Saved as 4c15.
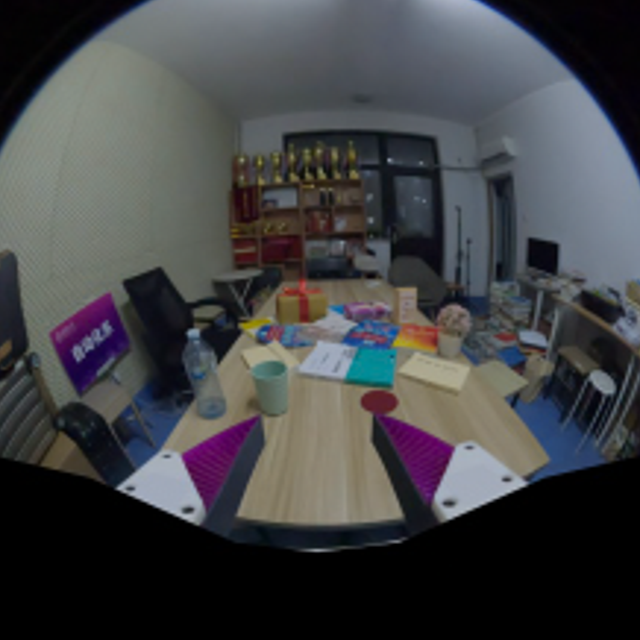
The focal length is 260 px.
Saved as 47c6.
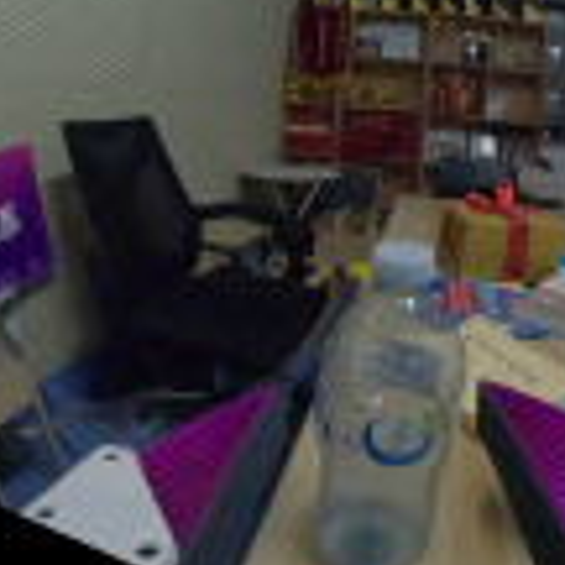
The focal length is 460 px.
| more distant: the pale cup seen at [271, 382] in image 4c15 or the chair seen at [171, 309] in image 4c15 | the chair |
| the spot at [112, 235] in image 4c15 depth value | 1.26 m |
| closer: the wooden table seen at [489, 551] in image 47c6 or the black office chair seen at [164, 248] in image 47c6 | the wooden table |
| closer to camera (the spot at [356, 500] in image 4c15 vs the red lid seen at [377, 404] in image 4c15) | the spot at [356, 500] in image 4c15 |
